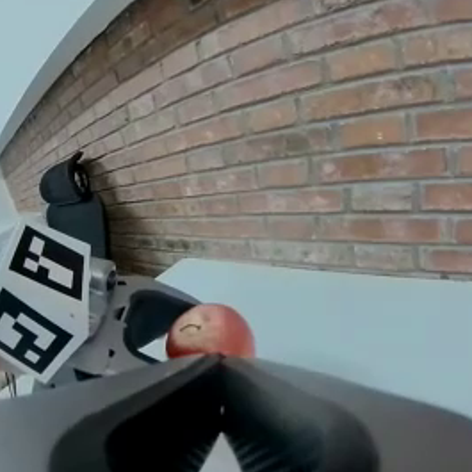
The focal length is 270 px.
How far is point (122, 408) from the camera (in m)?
0.06
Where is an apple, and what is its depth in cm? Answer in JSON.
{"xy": [207, 333], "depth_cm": 21.5}
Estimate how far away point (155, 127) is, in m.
0.65
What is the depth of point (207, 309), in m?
0.23
